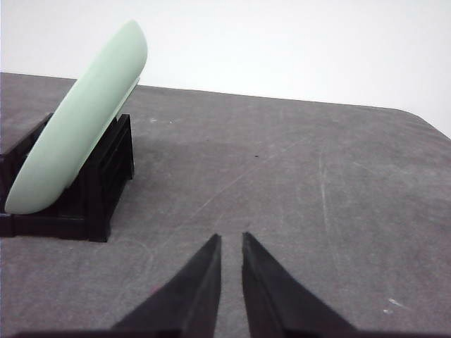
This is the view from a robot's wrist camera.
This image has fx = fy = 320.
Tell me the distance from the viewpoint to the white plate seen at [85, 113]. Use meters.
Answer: Around 0.212m.
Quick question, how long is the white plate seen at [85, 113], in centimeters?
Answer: Around 17.3cm.
